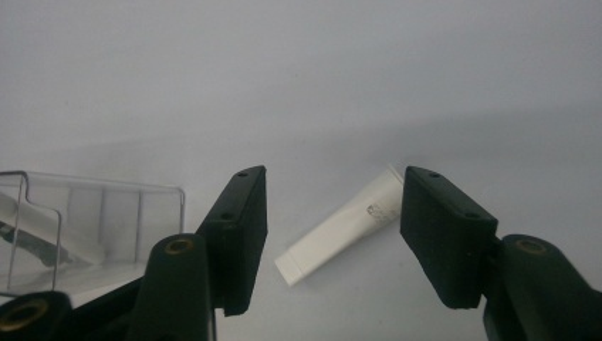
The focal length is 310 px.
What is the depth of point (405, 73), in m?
0.188
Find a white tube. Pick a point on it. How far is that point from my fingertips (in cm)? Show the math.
Where the fingertips would meet: pixel (325, 188), depth ≈ 11.2 cm
White tube: pixel (371, 210), depth ≈ 16.1 cm
Ahead = object depth - fingertip depth = 16.1 - 11.2 = 4.9 cm
Right of the fingertips ≈ 2.8 cm
Down from the fingertips ≈ 1.5 cm
Total distance = √(ahead² + right² + down²) = √(4.9² + 2.8² + 1.5²) = 5.8 cm
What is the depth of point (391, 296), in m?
0.173
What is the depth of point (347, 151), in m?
0.194
